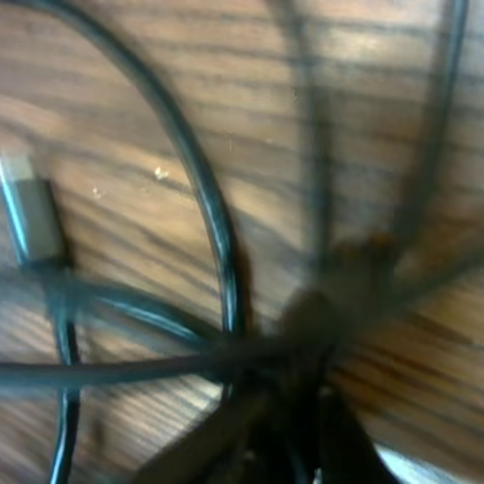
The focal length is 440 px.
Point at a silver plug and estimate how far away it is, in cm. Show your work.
Location: (26, 209)
Edges: (18, 155), (43, 261)
Span in pixels = sqrt((43 - 18)^2 + (261 - 155)^2) = 109 px
Real span: about 3.0 cm
Distance from the camera = focal length * real span / span in pixels = 440 * 3.0 / 109 = 12.1 cm
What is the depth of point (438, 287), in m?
0.088
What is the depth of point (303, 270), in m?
0.096
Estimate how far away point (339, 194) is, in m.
0.091
